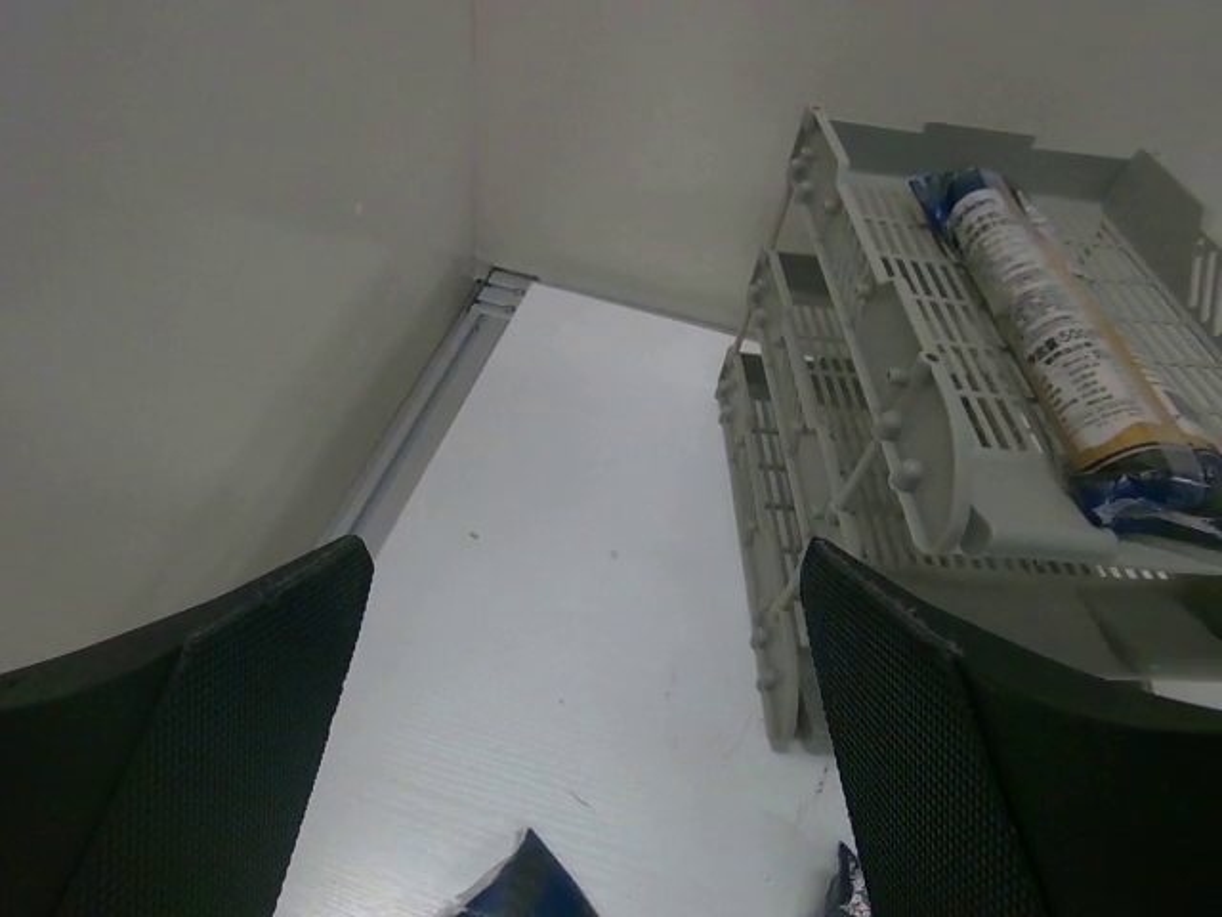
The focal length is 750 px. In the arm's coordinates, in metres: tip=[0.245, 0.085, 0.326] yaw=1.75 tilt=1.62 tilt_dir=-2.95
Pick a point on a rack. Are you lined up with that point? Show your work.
Rack: at (884, 421)
Spot straight below the gripper: (522, 896)
Offset right in the image ≈ 0.139 m
Offset up in the image ≈ 0.152 m
Image right, in the arm's axes = (cos(yaw), sin(yaw)) = (cos(1.75), sin(1.75)) = (-0.178, 0.984)
Image up, in the arm's axes = (-sin(yaw), cos(yaw)) = (-0.984, -0.178)
Move = offset right * image right + offset up * image up = 0.139 * (-0.178, 0.984) + 0.152 * (-0.984, -0.178) = (-0.174, 0.110) m
Target = tip + move = (0.245, 0.085) + (-0.174, 0.110) = (0.071, 0.195) m
Length of the move = sqrt((-0.174)^2 + 0.110^2) = 0.206 m
Lined up (within 0.02 m)? 0.206 >= 0.02, so no
